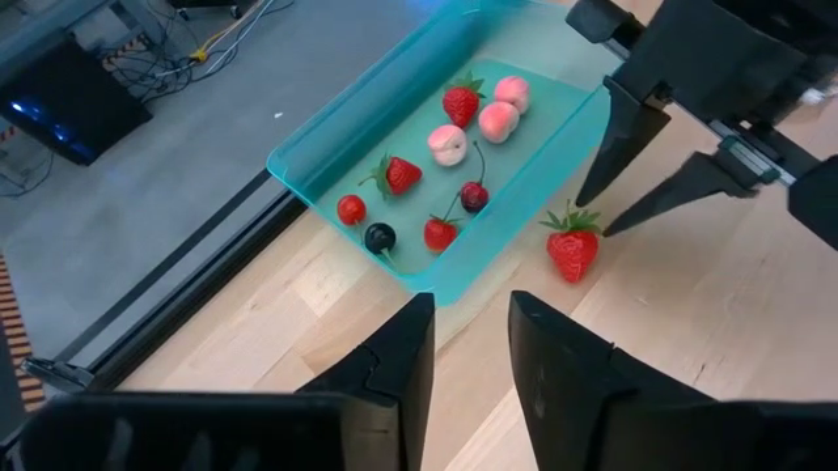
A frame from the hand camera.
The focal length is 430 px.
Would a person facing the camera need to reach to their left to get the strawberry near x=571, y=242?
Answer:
yes
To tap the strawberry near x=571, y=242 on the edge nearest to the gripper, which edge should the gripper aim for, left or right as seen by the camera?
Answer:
left
